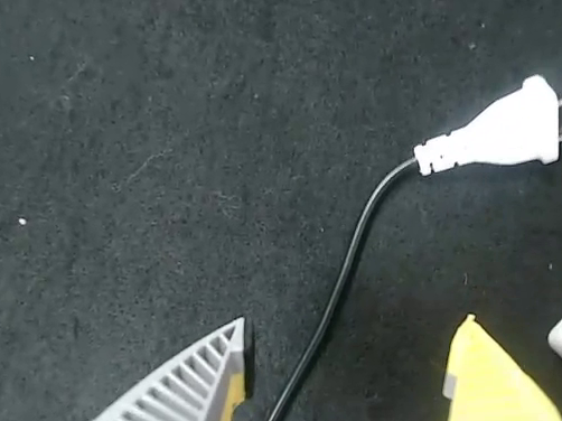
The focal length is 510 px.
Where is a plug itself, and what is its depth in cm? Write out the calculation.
Location: (517, 130)
Opposite edges: (498, 100), (534, 159)
Size in the image = sqrt((534 - 498)^2 + (159 - 100)^2) = 69 px
Physical size: about 2.0 cm
Depth = focal length * physical size / size in the image = 510 * 2.0 / 69 = 14.8 cm
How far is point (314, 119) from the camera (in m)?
0.166
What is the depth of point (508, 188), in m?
0.160
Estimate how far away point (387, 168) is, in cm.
16.3
